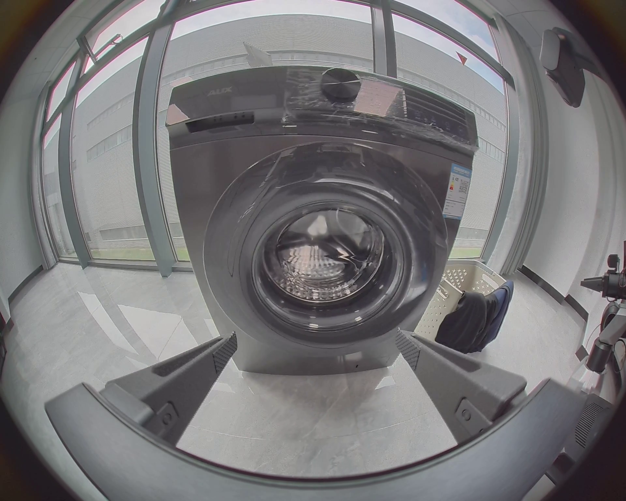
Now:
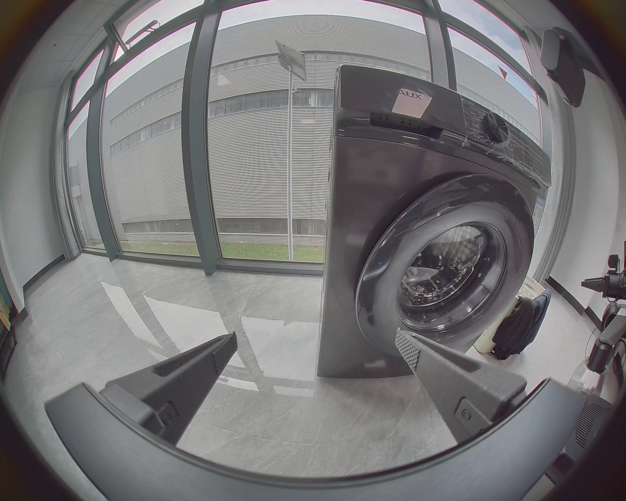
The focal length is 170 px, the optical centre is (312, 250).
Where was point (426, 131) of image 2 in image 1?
[240, 120]
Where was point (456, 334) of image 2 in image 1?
[359, 335]
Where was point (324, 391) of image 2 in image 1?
[244, 385]
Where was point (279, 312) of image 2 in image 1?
hidden
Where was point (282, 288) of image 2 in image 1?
hidden
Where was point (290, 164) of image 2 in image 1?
hidden
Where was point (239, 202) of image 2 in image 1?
hidden
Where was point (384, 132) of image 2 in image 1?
[201, 135]
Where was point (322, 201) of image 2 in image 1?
hidden
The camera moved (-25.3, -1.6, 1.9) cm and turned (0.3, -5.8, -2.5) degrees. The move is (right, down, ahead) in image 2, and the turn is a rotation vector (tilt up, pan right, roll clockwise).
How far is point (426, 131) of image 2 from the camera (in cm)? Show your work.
Same point in image 1: (240, 120)
Lens distortion: too large to triangulate
Depth ≈ 19.5 cm
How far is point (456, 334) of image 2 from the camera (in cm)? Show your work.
Same point in image 1: (359, 335)
Lens distortion: too large to triangulate
Depth ≈ 34.7 cm
